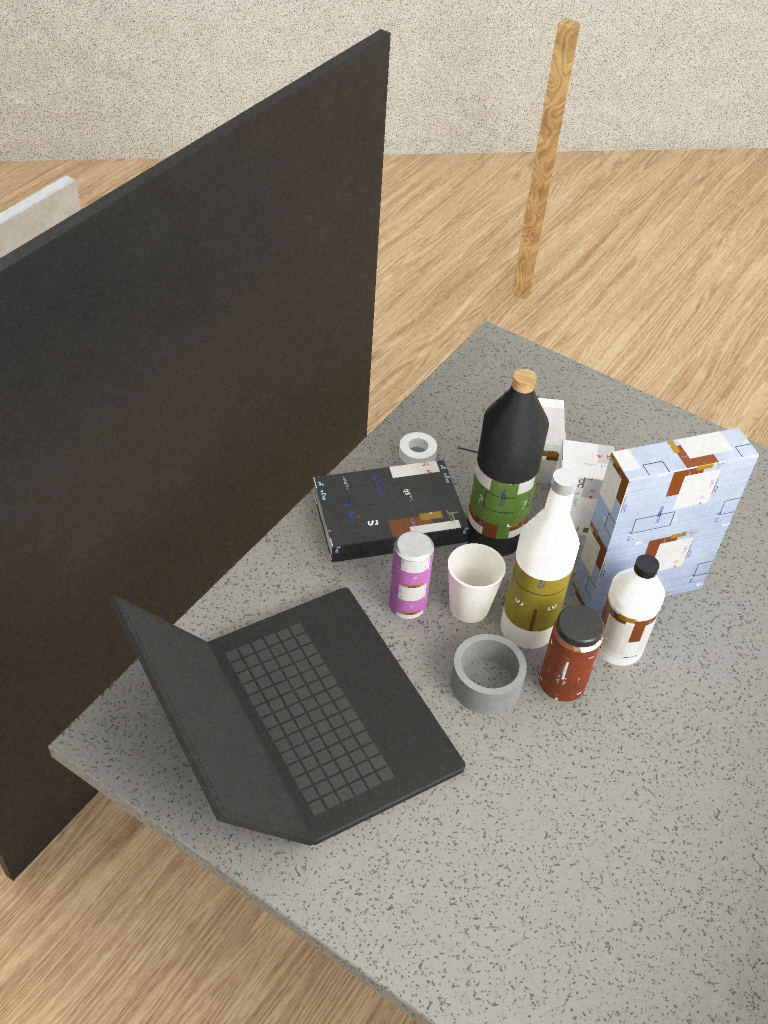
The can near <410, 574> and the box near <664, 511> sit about 0.34 m from each other.
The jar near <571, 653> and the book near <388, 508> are 0.39 m apart.
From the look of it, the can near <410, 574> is 1.45 m from the camera.
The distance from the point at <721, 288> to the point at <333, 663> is 2.32 m.
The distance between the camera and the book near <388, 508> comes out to 1.62 m.
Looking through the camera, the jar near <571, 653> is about 1.37 m away.
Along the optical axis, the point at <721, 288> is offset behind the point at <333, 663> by 1.86 m.
